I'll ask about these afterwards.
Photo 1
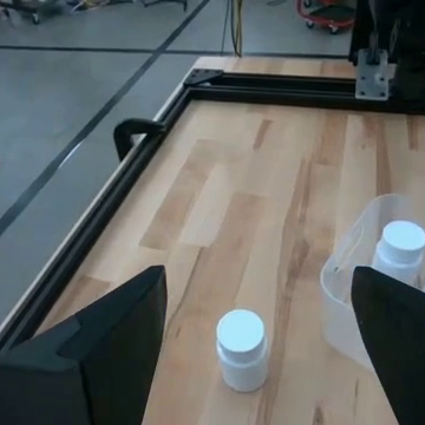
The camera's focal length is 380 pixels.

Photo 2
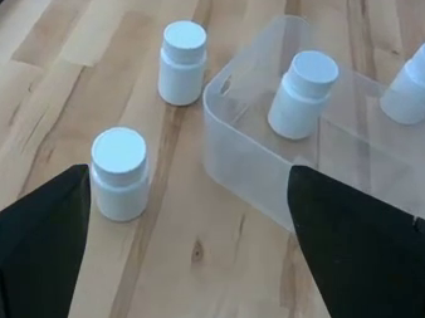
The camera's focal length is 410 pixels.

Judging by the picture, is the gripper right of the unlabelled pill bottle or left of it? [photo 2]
right

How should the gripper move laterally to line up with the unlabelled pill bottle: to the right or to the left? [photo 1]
right

